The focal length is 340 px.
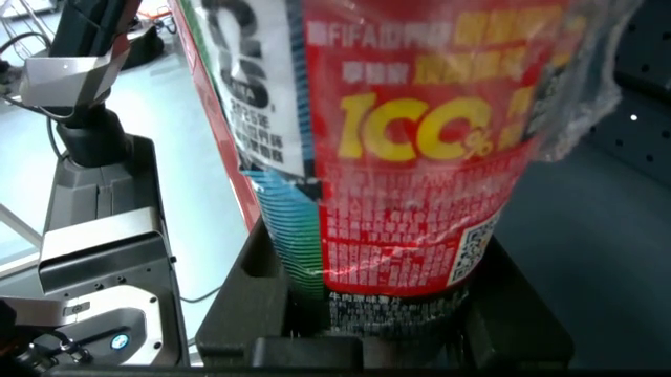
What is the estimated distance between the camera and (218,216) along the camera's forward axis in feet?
4.990

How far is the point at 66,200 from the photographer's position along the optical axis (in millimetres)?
512

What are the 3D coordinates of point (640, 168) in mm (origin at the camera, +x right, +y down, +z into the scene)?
(259, -17, 289)

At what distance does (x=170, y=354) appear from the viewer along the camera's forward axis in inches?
14.86

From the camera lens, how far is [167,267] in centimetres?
47.0

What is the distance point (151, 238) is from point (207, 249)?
38.66 inches

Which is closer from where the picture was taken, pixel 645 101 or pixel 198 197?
pixel 645 101

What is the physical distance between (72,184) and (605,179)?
2.241ft

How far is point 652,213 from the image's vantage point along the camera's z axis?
0.264 metres

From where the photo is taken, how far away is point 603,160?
30.4 centimetres

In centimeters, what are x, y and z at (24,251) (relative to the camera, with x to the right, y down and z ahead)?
(-130.2, 27.0, 143.2)

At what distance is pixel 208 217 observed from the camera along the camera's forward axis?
1526 millimetres

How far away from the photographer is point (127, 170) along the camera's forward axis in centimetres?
55.5

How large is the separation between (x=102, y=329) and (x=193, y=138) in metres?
1.678

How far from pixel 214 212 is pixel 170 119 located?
0.896m

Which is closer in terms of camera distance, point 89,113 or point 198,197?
point 89,113

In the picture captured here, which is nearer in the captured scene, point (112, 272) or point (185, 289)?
point (112, 272)

